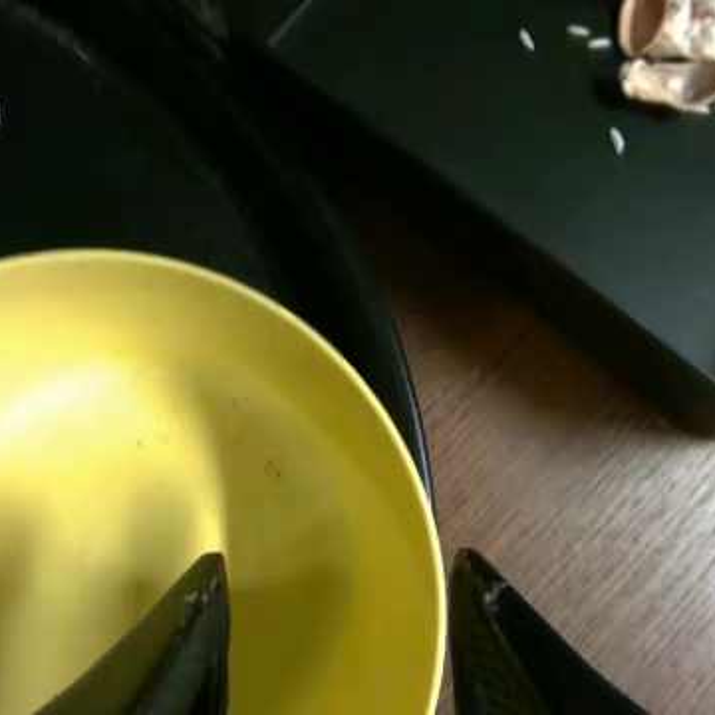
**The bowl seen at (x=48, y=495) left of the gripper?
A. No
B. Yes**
B

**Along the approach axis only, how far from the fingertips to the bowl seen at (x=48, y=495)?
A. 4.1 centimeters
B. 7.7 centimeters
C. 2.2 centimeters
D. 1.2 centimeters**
A

